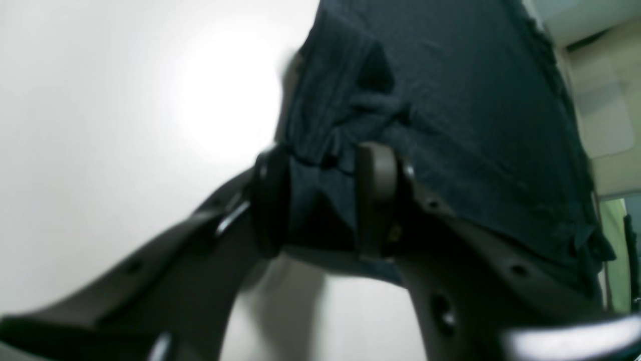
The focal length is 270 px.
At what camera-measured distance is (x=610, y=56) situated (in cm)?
53.3

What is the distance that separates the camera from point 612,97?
0.521 m

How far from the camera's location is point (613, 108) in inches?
20.36

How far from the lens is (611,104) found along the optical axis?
51.9cm
